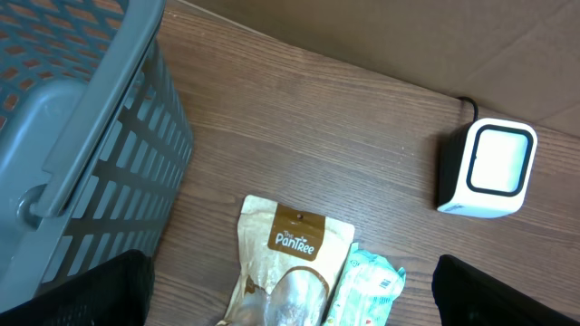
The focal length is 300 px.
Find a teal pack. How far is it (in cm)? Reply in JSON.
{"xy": [372, 283], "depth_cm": 37.3}
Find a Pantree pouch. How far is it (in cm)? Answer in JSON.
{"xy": [294, 241], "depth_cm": 36.8}
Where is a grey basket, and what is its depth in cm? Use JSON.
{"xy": [97, 137], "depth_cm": 14.9}
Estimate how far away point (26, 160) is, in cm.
38.3
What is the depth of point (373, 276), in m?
0.374
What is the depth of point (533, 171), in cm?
44.1
